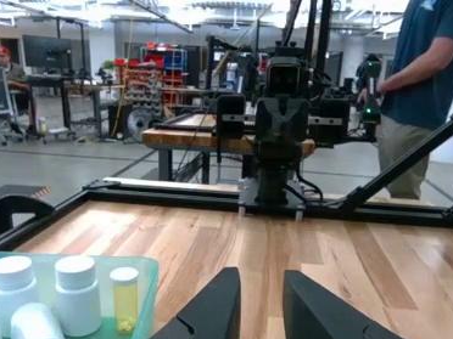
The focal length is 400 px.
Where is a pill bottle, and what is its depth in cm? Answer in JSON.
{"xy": [124, 275], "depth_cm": 37.8}
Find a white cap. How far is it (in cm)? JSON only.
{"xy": [11, 272], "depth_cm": 35.5}
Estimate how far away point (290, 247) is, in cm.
62.2
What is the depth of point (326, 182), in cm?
345.0
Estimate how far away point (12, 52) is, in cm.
528.8
